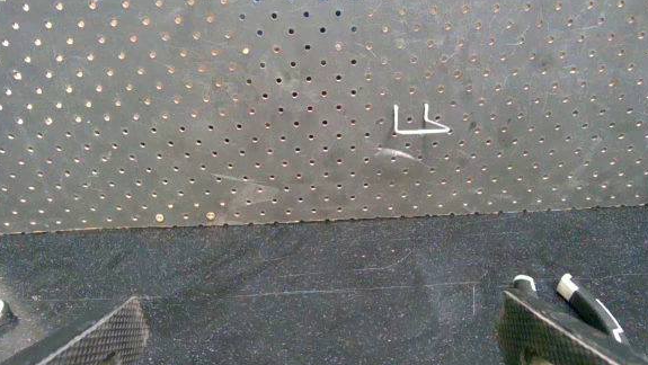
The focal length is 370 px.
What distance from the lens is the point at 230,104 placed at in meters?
0.322

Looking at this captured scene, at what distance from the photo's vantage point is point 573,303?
0.283 m

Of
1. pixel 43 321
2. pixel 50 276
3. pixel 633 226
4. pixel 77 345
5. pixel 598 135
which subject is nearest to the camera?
pixel 77 345

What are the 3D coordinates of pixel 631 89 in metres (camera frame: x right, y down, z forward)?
(0.274, -0.083, 0.332)

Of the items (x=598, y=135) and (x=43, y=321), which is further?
(x=598, y=135)

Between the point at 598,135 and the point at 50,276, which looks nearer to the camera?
the point at 50,276

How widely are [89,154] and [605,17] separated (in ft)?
1.530

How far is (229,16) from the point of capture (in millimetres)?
290

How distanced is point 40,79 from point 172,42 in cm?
12.1

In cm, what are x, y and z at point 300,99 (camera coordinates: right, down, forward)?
(-2.1, -7.4, 32.5)

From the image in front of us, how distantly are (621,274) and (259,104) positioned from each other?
13.64 inches

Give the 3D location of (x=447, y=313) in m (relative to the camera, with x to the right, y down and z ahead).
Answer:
(0.094, 0.100, 0.281)

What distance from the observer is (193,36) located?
0.295 metres

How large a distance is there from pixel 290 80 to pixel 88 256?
0.252m

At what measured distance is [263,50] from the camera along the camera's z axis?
30.4 centimetres

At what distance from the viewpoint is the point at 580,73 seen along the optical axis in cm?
32.9

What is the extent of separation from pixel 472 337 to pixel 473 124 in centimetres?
18.7

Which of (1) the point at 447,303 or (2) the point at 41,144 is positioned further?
(2) the point at 41,144

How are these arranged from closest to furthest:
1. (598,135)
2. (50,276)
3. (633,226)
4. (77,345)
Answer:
(77,345)
(50,276)
(598,135)
(633,226)

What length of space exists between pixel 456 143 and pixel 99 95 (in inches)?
12.91

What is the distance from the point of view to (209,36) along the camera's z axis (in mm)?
296

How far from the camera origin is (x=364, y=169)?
0.359 metres

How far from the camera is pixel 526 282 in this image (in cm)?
30.7
